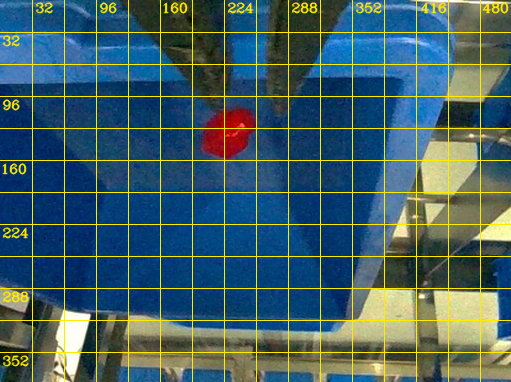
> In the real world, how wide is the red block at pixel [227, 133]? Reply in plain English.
4.7 centimeters wide.
